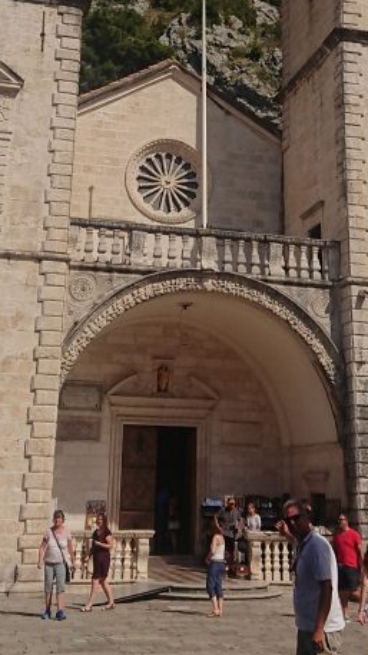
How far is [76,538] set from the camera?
16.4m

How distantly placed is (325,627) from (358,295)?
10.9 m

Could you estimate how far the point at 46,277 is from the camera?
50.4 feet

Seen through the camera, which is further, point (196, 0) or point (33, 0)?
point (196, 0)

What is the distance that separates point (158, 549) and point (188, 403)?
2886 mm

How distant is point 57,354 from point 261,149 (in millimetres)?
8179

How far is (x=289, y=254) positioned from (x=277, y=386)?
344cm

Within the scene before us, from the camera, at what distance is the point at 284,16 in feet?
71.1

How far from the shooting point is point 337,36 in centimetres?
1766

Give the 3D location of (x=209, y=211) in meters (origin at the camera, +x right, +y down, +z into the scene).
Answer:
(0.57, -2.56, 20.46)

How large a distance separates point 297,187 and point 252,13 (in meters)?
35.3

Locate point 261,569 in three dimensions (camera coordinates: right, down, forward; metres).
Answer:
(1.35, 4.11, 17.06)

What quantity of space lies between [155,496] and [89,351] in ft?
10.3

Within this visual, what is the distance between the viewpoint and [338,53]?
17.7m

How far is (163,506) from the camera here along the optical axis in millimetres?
19399

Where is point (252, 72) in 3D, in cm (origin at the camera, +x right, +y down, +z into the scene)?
(344, -1269, 4533)

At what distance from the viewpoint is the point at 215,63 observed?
43.6m

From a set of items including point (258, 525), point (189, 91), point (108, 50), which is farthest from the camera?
point (108, 50)

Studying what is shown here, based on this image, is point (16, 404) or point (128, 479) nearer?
point (16, 404)

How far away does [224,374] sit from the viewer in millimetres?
19700

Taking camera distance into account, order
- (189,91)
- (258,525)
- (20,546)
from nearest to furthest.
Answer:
(20,546) < (258,525) < (189,91)

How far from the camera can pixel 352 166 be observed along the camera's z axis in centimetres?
1717

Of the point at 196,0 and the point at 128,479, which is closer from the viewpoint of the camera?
the point at 128,479
